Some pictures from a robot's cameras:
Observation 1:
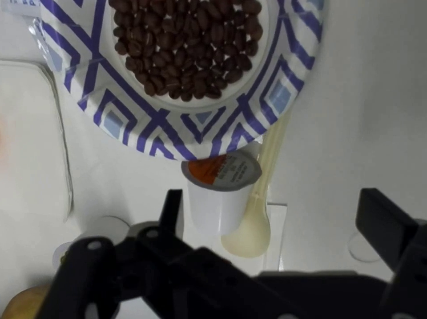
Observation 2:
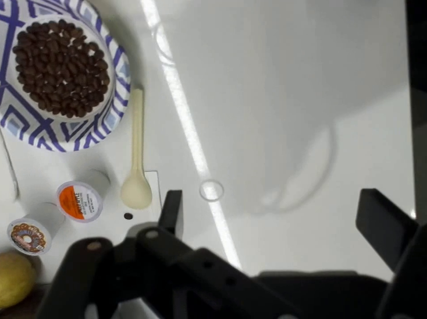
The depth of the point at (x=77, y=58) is 32.1 cm.
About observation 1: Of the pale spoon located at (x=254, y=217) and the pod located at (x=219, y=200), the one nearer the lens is the pod.
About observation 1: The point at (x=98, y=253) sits 10.2 cm from the camera.
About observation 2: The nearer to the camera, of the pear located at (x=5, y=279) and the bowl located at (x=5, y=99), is the bowl.
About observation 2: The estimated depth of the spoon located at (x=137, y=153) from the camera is 35.7 cm.
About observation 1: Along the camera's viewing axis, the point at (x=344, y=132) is 20.7 cm out.
